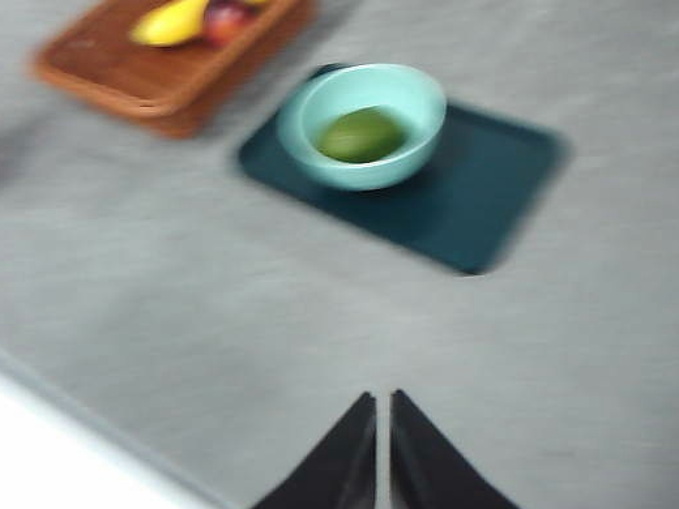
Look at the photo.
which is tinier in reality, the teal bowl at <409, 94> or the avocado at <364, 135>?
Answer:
avocado
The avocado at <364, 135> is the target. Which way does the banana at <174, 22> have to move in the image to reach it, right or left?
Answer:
right
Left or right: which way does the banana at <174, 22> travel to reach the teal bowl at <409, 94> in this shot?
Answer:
right
